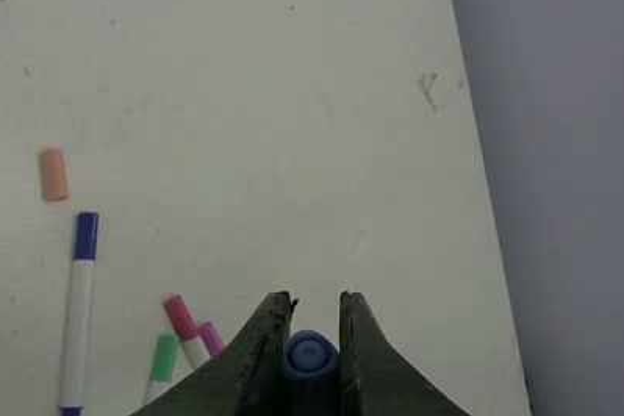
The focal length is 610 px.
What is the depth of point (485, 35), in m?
0.803
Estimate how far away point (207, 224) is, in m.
0.451
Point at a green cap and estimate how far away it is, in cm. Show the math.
Position in the image: (168, 341)
Edges: (160, 380), (170, 334)
Size in the image = √((170 − 160)² + (380 − 334)²) = 47 px
True size ≈ 3.0 cm
Distance = focal length × true size ÷ size in the image = 610 × 3.0 ÷ 47 = 38.9 cm
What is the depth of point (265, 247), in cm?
48.8
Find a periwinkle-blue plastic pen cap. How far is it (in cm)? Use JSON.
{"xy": [310, 368], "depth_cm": 12.4}
